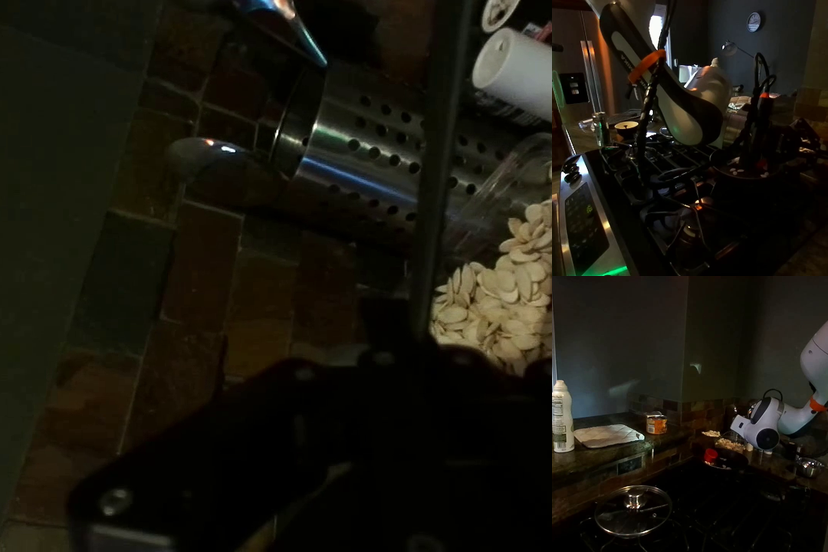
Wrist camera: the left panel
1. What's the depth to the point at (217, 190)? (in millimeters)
~398 millimeters
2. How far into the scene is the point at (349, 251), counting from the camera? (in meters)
~0.457 meters
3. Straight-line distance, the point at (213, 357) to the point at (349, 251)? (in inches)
~6.0 inches
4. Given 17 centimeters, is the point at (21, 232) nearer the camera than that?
no
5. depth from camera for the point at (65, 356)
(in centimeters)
~33.9 centimeters
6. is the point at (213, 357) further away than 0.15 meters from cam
yes
